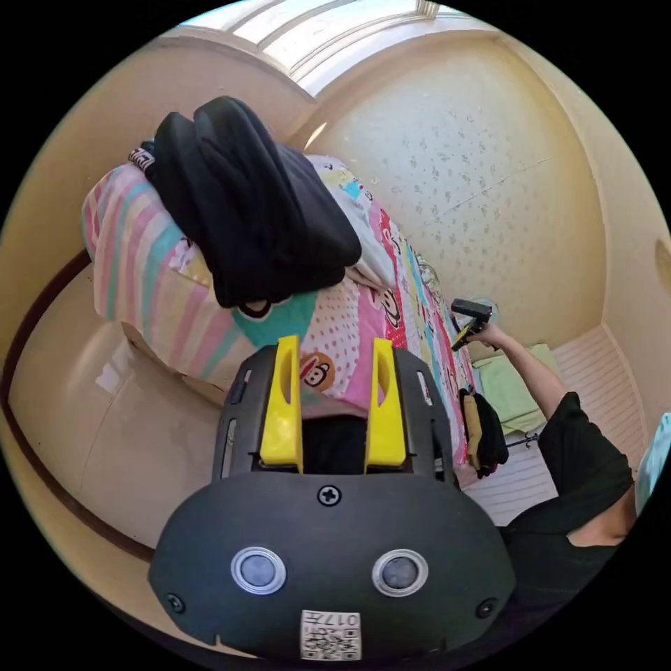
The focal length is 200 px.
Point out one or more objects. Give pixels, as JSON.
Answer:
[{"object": "bed", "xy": [146, 280]}, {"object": "black pants", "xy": [244, 210]}]

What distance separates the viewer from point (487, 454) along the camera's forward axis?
27.51 inches
